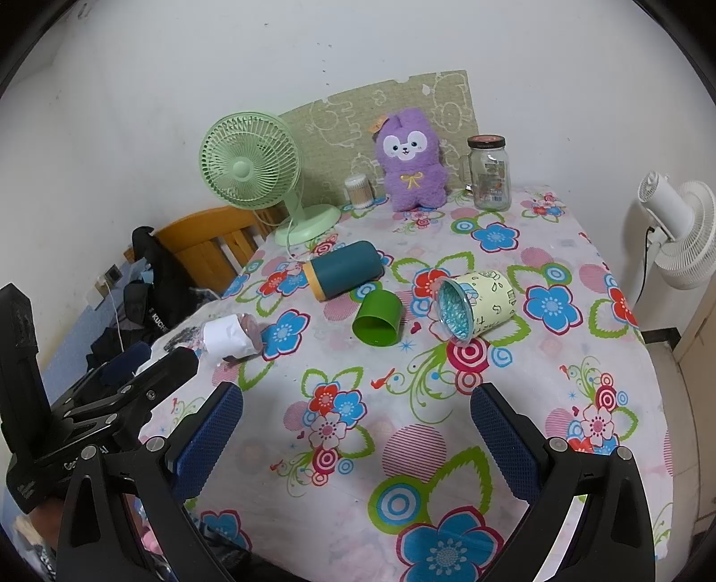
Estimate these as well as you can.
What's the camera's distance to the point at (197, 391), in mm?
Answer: 359 millimetres
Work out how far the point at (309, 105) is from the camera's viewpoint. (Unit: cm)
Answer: 51.3 centimetres
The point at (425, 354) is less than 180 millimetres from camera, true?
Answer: no
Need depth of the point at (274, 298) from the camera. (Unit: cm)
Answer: 46.8 centimetres
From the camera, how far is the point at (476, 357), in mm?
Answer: 269 millimetres
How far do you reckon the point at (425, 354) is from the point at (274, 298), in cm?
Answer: 28.7 centimetres
